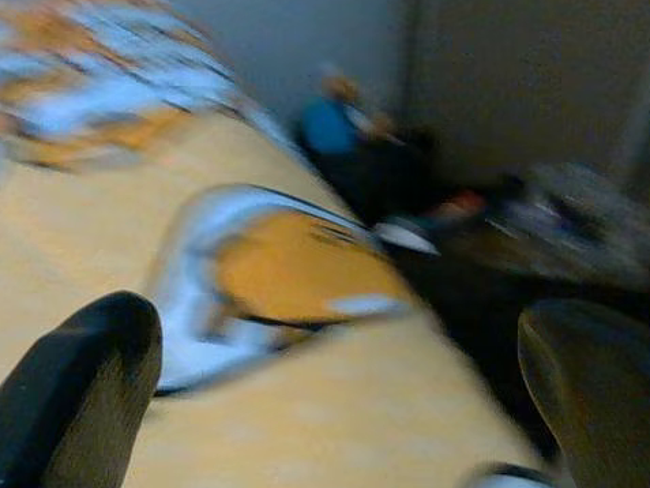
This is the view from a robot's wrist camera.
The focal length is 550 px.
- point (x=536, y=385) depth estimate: 0.101 m
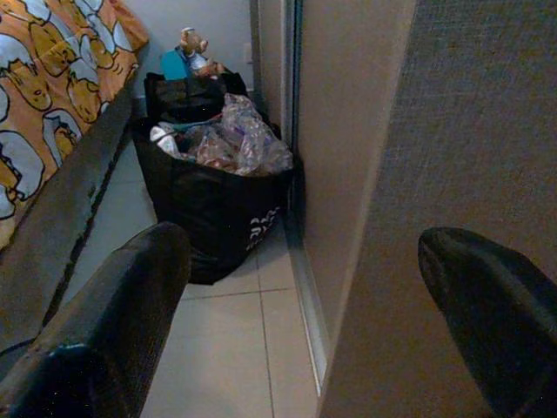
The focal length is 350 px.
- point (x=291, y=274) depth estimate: 0.914 m
